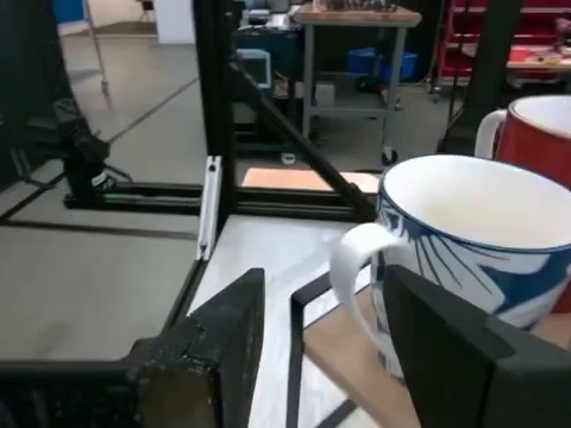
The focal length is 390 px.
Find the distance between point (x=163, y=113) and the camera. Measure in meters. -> 3.511 m, roughly.
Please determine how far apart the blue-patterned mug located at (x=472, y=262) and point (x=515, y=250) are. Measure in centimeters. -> Just about 1.4 cm.
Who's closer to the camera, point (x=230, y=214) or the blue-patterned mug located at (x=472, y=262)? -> Going with the blue-patterned mug located at (x=472, y=262).
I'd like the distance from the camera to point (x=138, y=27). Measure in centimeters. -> Approximately 505.0 cm.
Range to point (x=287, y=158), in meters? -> Around 2.669 m.
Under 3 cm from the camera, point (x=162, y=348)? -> no
